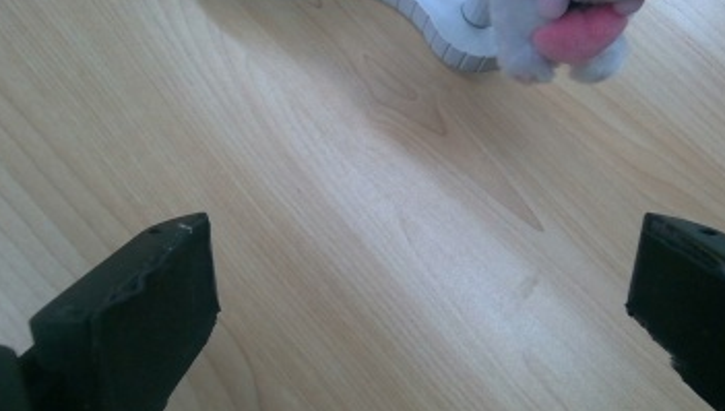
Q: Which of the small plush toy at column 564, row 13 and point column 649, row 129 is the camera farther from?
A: point column 649, row 129
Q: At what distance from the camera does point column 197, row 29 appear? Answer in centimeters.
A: 24.2 cm
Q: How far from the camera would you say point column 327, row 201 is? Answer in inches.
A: 9.0 in
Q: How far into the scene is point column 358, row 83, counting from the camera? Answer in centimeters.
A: 24.3 cm
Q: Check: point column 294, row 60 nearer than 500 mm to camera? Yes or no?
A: yes
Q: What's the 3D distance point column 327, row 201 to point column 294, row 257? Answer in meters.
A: 0.032 m
